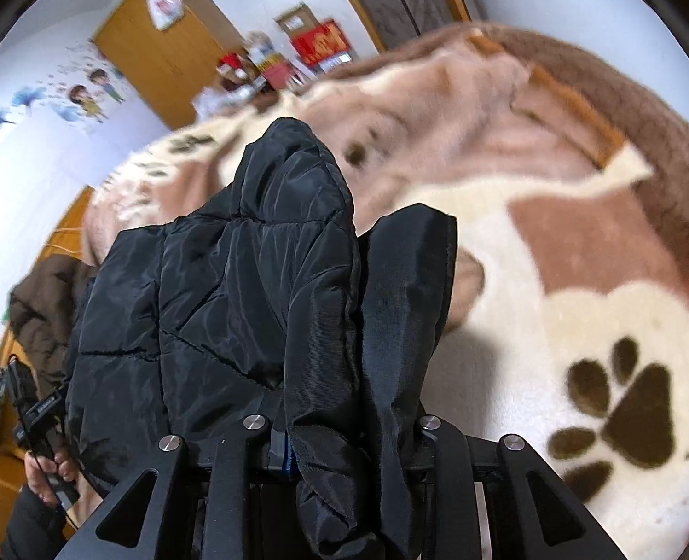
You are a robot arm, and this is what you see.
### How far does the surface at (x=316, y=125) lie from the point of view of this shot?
The camera is 36.6 centimetres from the surface at (x=316, y=125).

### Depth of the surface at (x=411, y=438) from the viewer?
It's roughly 7.6 centimetres from the lens.

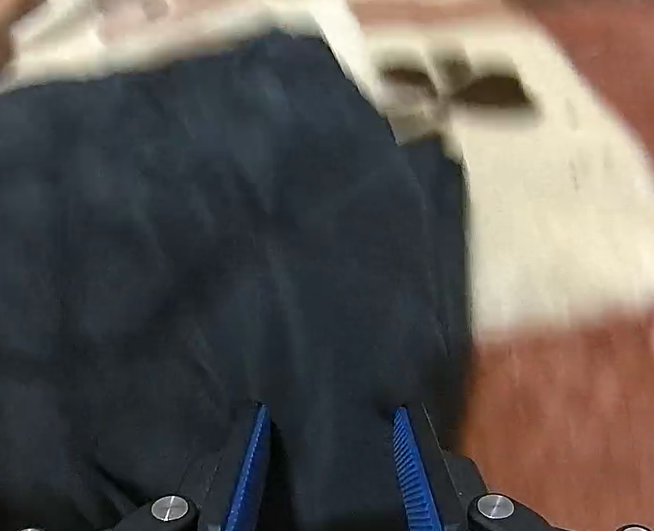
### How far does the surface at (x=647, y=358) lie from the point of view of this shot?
The camera is 17.5 centimetres from the surface at (x=647, y=358).

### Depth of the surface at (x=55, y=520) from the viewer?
It's roughly 10.8 centimetres from the lens.

